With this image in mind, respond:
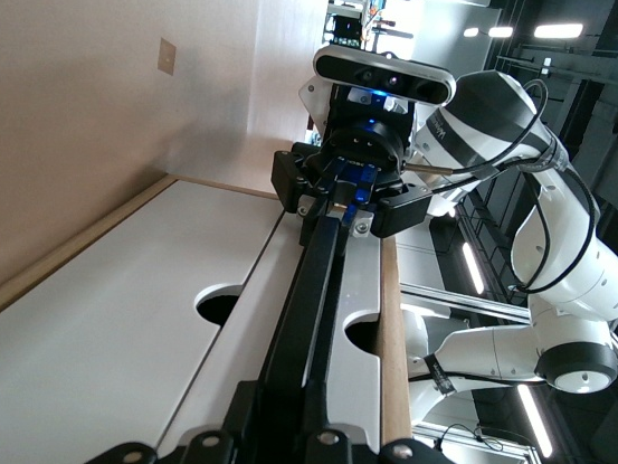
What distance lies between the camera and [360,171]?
0.33 meters

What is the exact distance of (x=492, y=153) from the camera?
1.588 ft

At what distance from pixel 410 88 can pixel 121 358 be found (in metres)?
0.26

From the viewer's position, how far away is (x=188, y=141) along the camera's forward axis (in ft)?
1.41

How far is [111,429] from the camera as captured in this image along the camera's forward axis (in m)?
0.16

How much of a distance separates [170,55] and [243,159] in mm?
304

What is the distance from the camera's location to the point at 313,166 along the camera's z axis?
337mm

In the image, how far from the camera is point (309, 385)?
6.11 inches

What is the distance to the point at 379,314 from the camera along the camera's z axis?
9.95 inches

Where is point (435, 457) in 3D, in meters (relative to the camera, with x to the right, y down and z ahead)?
(0.031, 0.056, 0.106)

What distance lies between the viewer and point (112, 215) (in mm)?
302

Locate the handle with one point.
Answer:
(312, 294)

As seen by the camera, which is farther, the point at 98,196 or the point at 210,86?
the point at 210,86

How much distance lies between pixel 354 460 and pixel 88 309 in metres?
0.16

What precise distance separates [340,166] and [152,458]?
10.07 inches

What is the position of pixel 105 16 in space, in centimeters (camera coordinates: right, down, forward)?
(-12.2, -12.9, 26.0)

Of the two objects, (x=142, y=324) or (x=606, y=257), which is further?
(x=606, y=257)

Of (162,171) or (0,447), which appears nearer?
(0,447)
